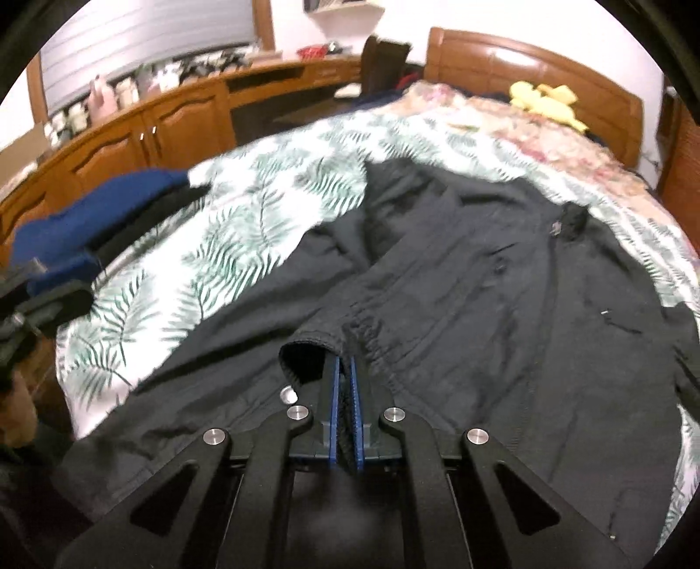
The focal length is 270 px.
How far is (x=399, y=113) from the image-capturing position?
2.728 feet

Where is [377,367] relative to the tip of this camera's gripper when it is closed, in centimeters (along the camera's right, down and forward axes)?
(2.2, 1.5, 5.1)

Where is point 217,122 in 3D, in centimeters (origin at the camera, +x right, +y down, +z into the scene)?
(-53.0, -71.1, 88.6)

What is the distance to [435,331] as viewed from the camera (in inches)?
7.94

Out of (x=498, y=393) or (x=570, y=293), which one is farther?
(x=570, y=293)

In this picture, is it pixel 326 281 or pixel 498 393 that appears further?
pixel 326 281

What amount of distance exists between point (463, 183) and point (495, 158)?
0.27m

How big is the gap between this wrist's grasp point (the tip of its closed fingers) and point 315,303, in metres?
0.10

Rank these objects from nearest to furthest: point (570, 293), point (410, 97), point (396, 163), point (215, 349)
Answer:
1. point (215, 349)
2. point (570, 293)
3. point (396, 163)
4. point (410, 97)

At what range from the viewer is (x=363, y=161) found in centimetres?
43.1

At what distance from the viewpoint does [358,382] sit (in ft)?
0.31

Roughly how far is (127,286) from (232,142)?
1020mm

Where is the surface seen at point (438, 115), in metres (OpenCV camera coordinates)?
(0.358, -0.665, 0.817)

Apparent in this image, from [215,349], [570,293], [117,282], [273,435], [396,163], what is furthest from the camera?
[396,163]

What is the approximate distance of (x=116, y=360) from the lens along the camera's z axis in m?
0.18

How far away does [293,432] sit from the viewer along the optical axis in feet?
0.23

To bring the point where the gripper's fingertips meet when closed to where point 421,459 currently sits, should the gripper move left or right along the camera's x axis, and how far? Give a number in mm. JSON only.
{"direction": "right", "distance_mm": 19}

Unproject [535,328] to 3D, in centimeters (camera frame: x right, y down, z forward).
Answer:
(17.6, 3.4, 20.1)

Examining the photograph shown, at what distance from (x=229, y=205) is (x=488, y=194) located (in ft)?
1.25

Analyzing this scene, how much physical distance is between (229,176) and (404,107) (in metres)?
0.84

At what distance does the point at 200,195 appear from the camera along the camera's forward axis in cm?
36.8

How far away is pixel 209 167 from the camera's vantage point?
50.3 centimetres

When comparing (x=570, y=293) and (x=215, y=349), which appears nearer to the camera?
(x=215, y=349)

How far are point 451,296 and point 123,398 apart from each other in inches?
11.77

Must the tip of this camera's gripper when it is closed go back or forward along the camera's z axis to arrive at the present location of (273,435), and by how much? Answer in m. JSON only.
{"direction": "back", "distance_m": 0.063}

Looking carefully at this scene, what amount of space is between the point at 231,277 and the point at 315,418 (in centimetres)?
22.6

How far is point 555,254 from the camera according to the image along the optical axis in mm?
261
